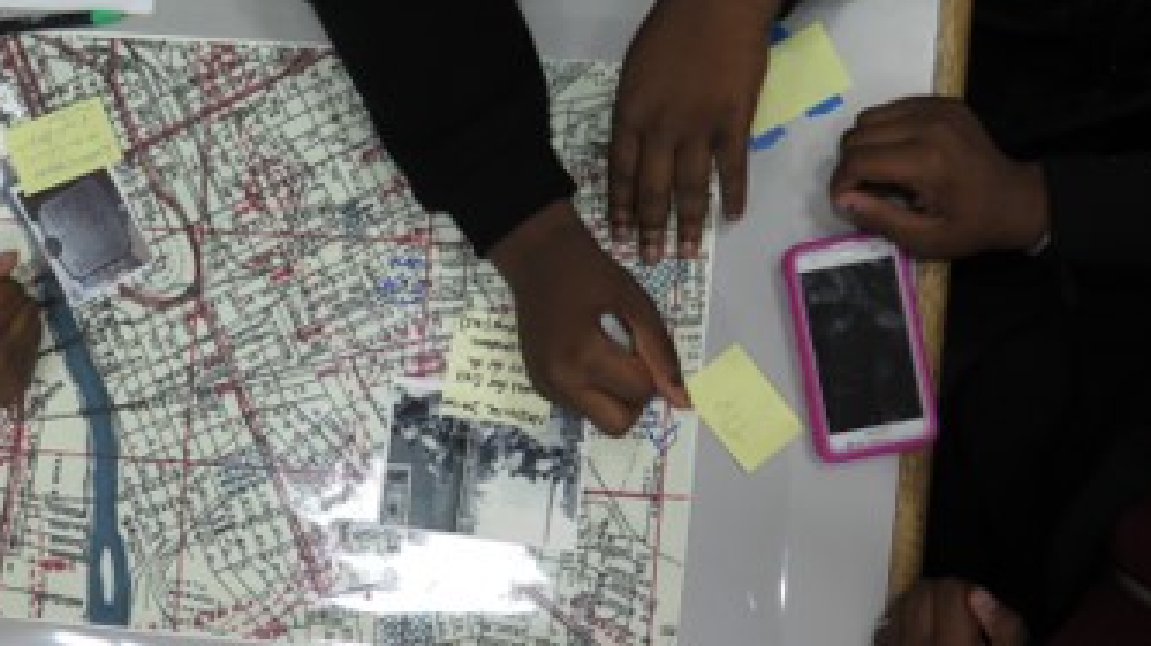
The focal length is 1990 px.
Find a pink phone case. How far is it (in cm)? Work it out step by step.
Position in the image: (810, 354)
Endpoints: (827, 240), (883, 450)
Span in the image = √((883 - 827)² + (450 - 240)²) = 217 px
Actual span ≈ 13.6 cm
Depth = focal length · actual span / span in the image = 1990 · 13.6 / 217 = 124.7 cm
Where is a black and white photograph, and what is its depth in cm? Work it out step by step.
Position in the image: (482, 475)
Endpoints: (388, 450), (578, 495)
Span in the image = √((578 - 388)² + (495 - 450)²) = 195 px
Actual span ≈ 12.4 cm
Depth = focal length · actual span / span in the image = 1990 · 12.4 / 195 = 126.5 cm
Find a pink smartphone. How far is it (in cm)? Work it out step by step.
Position in the image: (858, 347)
Endpoints: (838, 240), (883, 450)
Span in the image = √((883 - 838)² + (450 - 240)²) = 215 px
Actual span ≈ 13.4 cm
Depth = focal length · actual span / span in the image = 1990 · 13.4 / 215 = 124.0 cm
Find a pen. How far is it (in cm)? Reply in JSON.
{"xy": [25, 25], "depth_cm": 129.5}
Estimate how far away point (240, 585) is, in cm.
127.8
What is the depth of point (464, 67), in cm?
122.4
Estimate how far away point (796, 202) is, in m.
1.248
